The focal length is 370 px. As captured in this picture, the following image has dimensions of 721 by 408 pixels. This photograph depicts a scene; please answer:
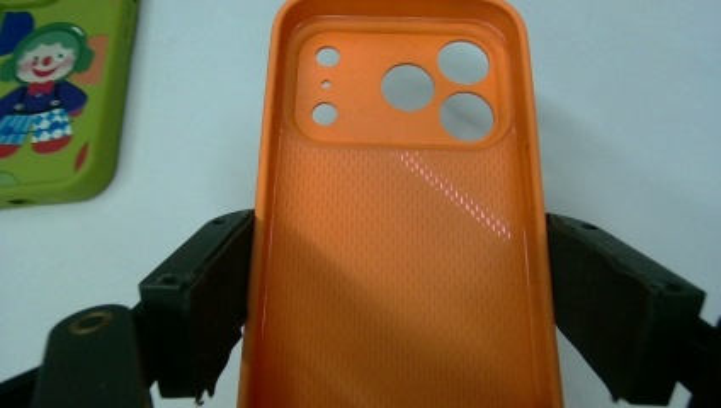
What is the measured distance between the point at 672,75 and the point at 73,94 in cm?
27.1

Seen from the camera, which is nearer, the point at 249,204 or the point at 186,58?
the point at 249,204

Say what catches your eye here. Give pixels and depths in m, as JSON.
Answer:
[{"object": "orange phone case", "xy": [400, 211], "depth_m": 0.091}]

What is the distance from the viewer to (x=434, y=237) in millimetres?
90

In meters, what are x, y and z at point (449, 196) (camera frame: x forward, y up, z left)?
(0.092, 0.002, -0.023)

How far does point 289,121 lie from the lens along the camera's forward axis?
0.317ft

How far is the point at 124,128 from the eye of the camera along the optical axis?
180 millimetres

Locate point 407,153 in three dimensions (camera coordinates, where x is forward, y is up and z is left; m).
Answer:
(0.095, 0.013, -0.012)

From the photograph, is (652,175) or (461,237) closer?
(461,237)

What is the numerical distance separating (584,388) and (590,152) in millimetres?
90

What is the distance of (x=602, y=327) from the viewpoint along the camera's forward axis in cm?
6.8

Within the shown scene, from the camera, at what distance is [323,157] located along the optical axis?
9.4 centimetres

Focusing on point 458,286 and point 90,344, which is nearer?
point 90,344

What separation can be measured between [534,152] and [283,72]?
68 millimetres

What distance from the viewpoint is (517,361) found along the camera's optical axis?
3.23 inches

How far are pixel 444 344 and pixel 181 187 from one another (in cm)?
13.6

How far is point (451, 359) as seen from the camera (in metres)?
0.08

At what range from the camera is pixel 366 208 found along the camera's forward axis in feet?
0.30
